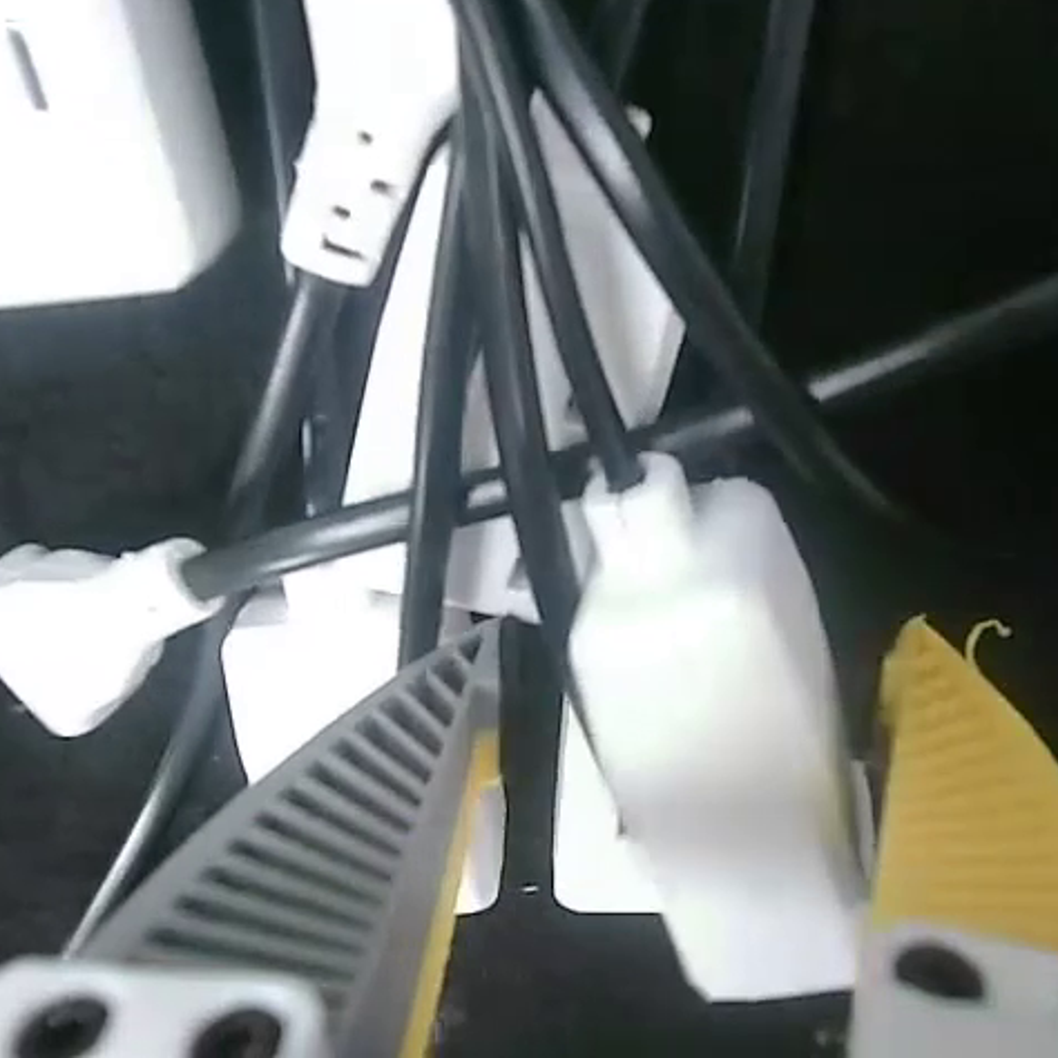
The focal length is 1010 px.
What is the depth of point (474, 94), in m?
0.090
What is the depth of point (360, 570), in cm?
11.9
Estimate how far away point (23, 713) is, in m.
0.147
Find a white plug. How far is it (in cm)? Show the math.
Pixel: (72, 623)
Edges: (34, 546), (152, 667)
Size in pixels = √((152 - 34)² + (667 - 546)²) = 169 px
Actual size ≈ 2.2 cm
Distance from the camera = focal length · actual size / size in pixels = 1010 · 2.2 / 169 = 13.1 cm
